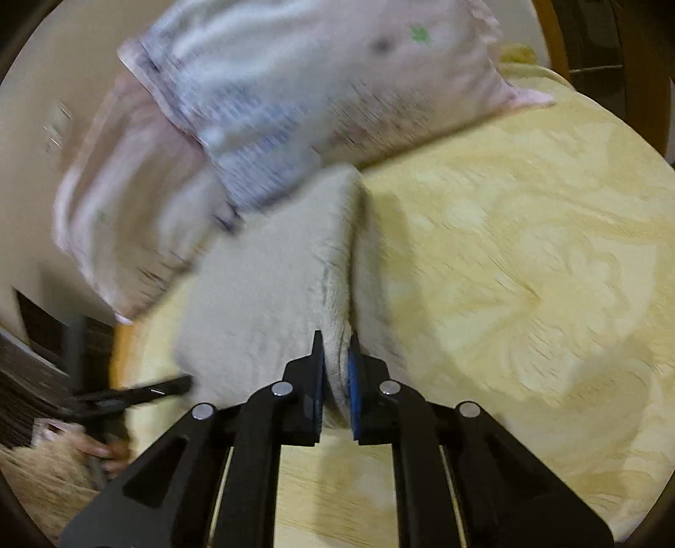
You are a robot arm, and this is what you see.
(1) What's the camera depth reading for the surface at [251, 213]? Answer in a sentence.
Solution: The depth of the surface at [251, 213] is 33.8 centimetres.
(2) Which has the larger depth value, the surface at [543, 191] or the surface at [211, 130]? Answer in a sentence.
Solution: Comparing the surface at [543, 191] with the surface at [211, 130], the object at greater depth is the surface at [211, 130].
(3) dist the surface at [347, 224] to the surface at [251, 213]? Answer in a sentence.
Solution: The straight-line distance between the surface at [347, 224] and the surface at [251, 213] is 19.7 centimetres.
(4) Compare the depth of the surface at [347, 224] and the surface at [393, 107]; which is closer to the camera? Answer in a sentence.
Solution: Checking the surface at [347, 224] against the surface at [393, 107], the one with less depth is the surface at [347, 224].
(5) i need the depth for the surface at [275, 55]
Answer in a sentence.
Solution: The surface at [275, 55] is at a depth of 18.9 centimetres.
